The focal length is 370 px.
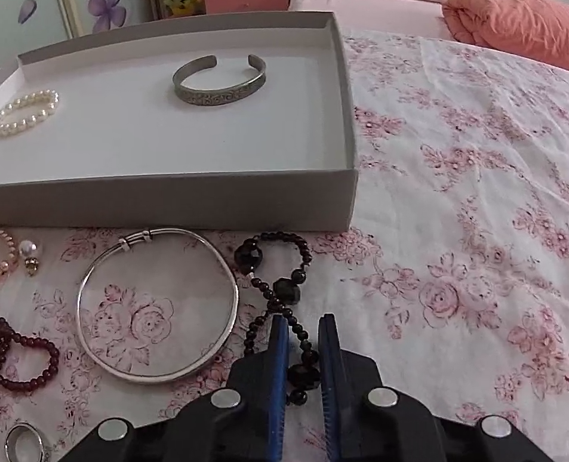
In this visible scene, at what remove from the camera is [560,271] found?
13.7 centimetres

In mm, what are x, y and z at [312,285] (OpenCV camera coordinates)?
(11, 21, 142)

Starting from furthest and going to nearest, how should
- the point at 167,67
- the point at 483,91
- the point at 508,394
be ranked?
the point at 167,67 → the point at 483,91 → the point at 508,394

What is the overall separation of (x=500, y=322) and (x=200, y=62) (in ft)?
0.853

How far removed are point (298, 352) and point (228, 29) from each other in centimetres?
26.7

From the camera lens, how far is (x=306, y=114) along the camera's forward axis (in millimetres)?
215

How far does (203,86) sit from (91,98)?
96 millimetres

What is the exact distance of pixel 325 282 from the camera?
0.143m

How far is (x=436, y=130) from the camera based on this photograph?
20.6 cm

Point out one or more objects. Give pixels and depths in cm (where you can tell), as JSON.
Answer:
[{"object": "gray box", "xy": [126, 203], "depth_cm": 14.7}, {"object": "black bead necklace", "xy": [272, 259]}]

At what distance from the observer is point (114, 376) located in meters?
0.120

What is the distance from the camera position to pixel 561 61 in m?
0.757

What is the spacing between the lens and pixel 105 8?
1.415m

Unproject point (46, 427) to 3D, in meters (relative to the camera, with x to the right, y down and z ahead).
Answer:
(-0.092, 0.074, 0.104)

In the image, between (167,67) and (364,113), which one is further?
(167,67)

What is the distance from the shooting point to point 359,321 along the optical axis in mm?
131

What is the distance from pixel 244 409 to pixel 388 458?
3.3cm

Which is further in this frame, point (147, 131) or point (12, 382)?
point (147, 131)
